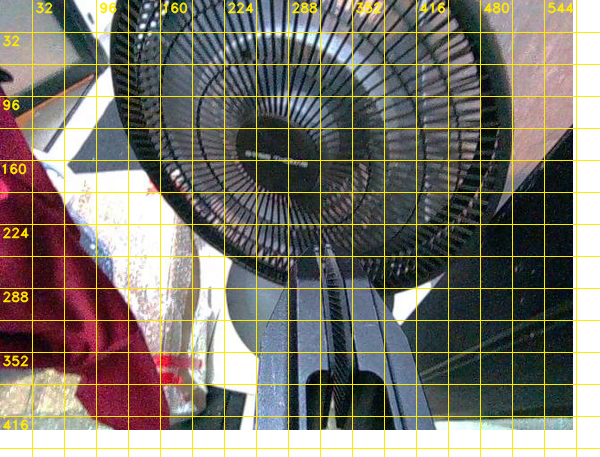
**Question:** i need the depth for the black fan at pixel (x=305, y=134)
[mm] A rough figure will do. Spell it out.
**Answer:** two hundred eighty-nine millimetres

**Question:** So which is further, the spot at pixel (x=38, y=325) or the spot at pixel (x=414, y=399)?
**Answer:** the spot at pixel (x=38, y=325)

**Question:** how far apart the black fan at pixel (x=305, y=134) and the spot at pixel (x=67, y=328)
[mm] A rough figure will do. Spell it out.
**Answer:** two hundred seventy-nine millimetres

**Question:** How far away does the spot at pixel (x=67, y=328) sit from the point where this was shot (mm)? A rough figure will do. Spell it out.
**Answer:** three hundred thirty-five millimetres

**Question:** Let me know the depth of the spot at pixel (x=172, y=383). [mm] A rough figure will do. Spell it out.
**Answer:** five hundred four millimetres

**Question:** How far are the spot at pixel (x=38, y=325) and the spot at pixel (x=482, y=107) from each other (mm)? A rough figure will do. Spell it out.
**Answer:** three hundred seventy-six millimetres

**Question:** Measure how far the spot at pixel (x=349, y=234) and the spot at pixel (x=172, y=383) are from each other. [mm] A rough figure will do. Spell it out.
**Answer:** three hundred forty-six millimetres

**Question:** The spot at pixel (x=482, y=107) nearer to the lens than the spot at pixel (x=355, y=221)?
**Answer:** yes

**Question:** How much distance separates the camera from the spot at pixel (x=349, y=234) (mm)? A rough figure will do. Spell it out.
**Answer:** three hundred forty-four millimetres

